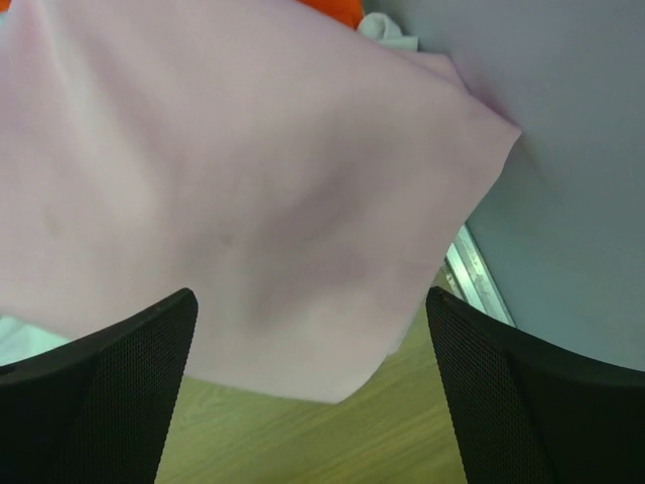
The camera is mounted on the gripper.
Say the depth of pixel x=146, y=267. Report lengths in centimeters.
The camera is 19.6 centimeters from pixel x=146, y=267.
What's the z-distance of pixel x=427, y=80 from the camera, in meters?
Around 0.200 meters.
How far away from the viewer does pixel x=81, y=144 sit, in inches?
Pixel x=81, y=144 sits about 6.9 inches away.
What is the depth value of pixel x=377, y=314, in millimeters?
Close to 228 millimeters.
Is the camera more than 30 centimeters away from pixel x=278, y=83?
Nope
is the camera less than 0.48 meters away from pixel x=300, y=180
Yep
